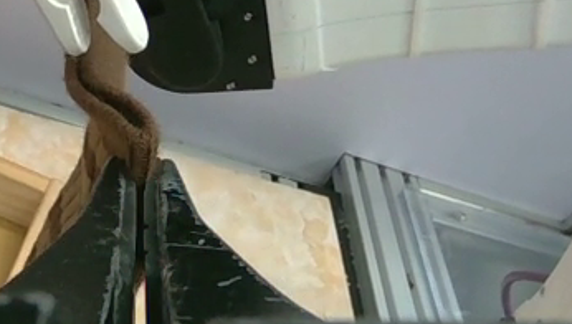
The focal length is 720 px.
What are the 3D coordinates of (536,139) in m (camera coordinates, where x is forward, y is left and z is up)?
(0.806, -0.253, 0.027)

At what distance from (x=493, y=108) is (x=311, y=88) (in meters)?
0.186

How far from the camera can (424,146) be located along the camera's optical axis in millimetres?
802

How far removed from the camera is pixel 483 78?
2.434ft

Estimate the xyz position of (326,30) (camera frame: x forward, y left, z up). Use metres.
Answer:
(0.298, -0.016, 0.054)

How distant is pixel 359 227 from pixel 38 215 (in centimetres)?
34.3

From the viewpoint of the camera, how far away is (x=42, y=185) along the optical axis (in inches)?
20.04

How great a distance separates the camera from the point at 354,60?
308 mm

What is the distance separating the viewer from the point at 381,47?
304 mm

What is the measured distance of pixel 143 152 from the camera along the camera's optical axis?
12.9 centimetres

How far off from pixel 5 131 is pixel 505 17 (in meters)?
0.440

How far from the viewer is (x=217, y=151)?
2.445 ft

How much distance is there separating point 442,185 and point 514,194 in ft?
0.281

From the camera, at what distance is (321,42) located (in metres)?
0.300

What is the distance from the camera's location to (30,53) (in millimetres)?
643

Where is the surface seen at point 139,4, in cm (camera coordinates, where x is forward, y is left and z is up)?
(27.7, 5.8, 6.3)

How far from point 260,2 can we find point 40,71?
430 mm
